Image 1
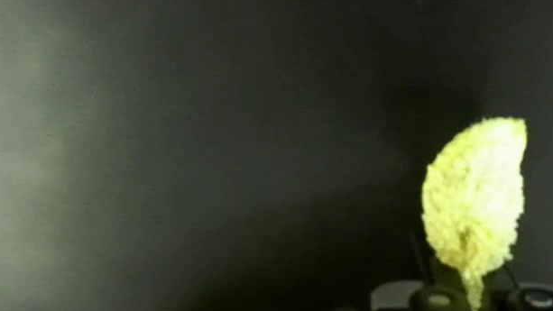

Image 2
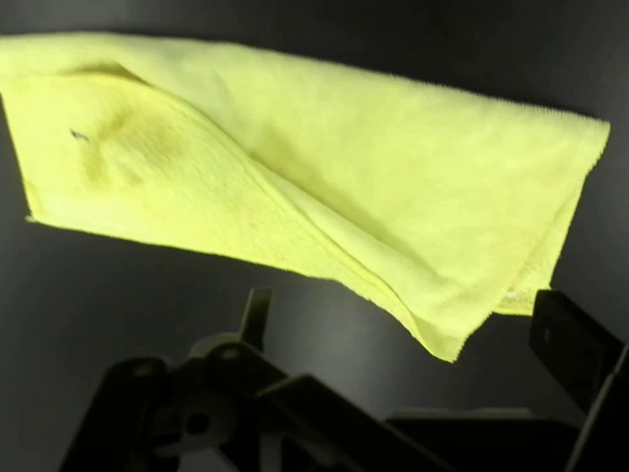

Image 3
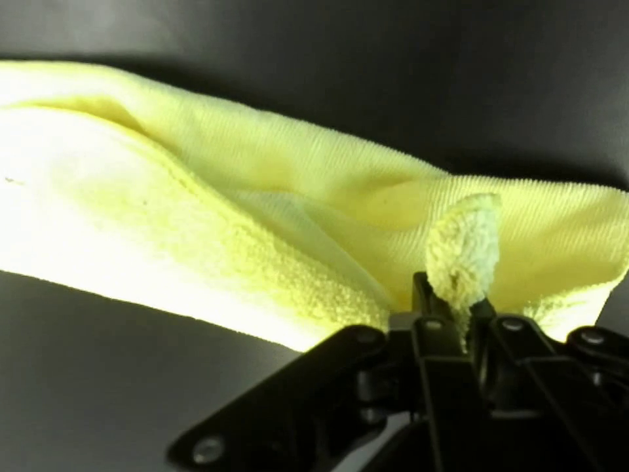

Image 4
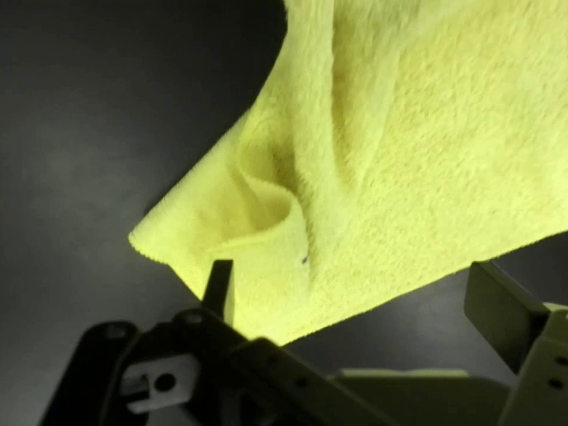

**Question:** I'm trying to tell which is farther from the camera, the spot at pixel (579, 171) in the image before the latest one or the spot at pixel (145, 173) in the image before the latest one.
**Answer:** The spot at pixel (145, 173) in the image before the latest one

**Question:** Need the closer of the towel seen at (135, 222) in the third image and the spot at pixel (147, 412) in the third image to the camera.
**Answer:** The towel seen at (135, 222) in the third image

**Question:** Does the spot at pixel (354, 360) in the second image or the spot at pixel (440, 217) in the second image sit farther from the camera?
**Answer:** The spot at pixel (354, 360) in the second image

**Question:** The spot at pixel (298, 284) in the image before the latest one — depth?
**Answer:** 0.206 m

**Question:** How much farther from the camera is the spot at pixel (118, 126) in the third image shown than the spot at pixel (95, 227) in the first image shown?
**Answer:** 0.039 m

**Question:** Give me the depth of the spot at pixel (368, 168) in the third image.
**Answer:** 0.222 m

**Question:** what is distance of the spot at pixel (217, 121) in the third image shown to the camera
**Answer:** 0.231 m

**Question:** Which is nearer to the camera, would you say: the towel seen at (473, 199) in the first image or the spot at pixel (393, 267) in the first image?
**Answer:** The towel seen at (473, 199) in the first image

